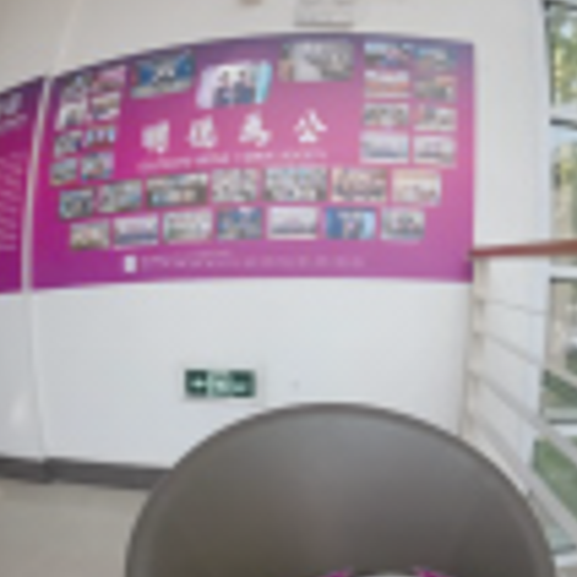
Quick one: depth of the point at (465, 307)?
That's 2.06 m.
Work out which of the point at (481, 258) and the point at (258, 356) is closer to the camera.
That would be the point at (481, 258).
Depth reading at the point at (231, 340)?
Maybe 2.20 m.
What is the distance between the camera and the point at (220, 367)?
Roughly 2.21 m.
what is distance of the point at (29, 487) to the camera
About 2.26 m.
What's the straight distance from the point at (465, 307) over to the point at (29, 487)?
I'd say 2.53 m.
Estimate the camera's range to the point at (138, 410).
2.27 m, roughly.
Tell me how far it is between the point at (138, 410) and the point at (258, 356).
0.69 m
